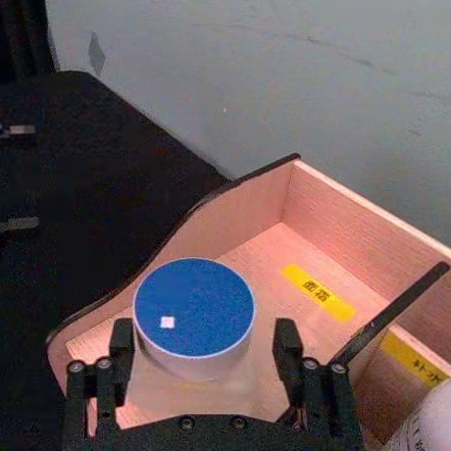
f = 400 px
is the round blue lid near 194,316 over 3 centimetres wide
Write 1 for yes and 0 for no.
1
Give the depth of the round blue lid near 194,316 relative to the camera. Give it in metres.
0.150 metres from the camera.
